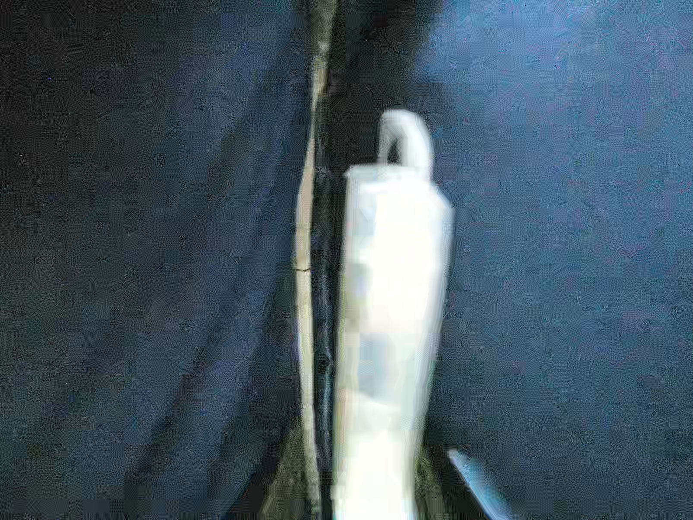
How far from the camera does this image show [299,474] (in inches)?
3.12

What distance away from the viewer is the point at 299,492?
0.081 metres

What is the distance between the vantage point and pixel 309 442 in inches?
3.37

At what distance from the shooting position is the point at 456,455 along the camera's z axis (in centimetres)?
9.2
